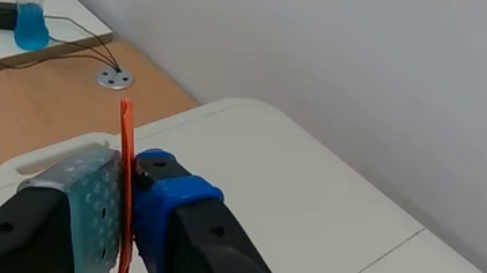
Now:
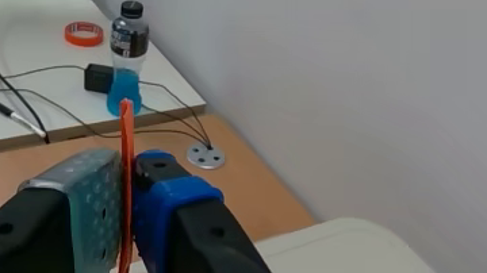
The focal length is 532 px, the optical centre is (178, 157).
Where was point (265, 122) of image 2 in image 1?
[167, 40]
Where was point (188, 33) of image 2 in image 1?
out of view
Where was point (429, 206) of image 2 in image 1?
[309, 89]
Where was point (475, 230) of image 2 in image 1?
[346, 103]
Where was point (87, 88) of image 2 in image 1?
out of view
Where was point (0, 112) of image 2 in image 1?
out of view
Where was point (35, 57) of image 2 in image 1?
out of view
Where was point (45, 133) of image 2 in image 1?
out of view
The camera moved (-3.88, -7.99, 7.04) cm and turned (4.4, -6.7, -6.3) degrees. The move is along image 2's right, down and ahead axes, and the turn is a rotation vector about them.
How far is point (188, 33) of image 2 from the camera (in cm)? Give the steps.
Same point in image 1: out of view, so can't triangulate
Depth: about 116.4 cm
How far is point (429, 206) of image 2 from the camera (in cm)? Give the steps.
Same point in image 1: (309, 89)
Lens distortion: small
Without the rotation = (309, 89) rotated by (-4.4, 6.7, 6.3) degrees = (381, 147)
Shift in y = 147 - 206 = -59 px
Pixels from centre = 147 - 157 = -10 px
Depth = (focal length * move down - pixels from centre * move ahead) / shift = (532 * (-7.99) - (-10) * 7.04) / (-59) = (-4250.68 - (-70.4)) / (-59) = -4180.28 / (-59) = 70.9 cm
